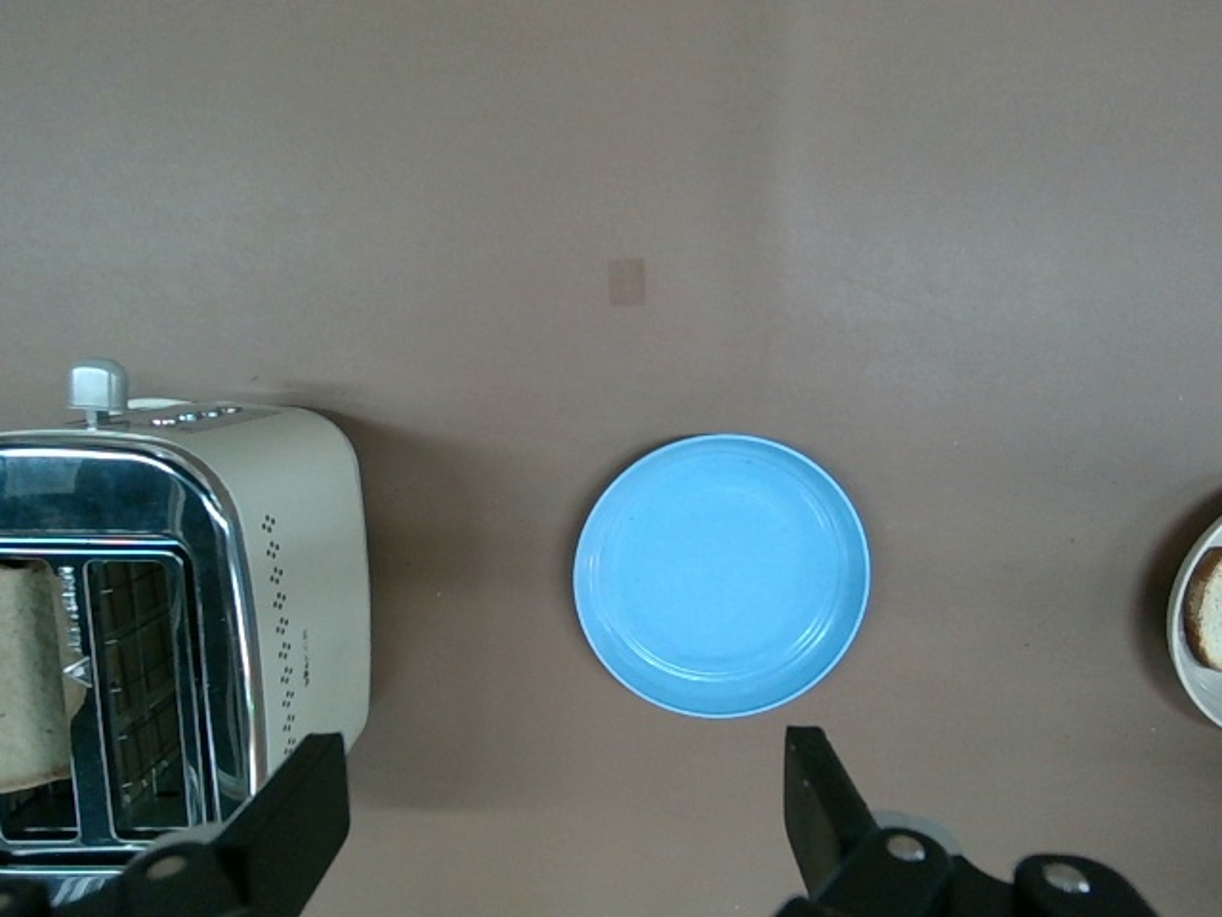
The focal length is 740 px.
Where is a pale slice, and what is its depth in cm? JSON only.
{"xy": [29, 667], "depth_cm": 33.4}
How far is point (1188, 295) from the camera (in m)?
0.488
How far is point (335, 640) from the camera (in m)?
0.434
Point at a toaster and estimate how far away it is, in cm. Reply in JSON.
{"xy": [287, 572], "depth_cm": 37.3}
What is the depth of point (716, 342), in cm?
49.0
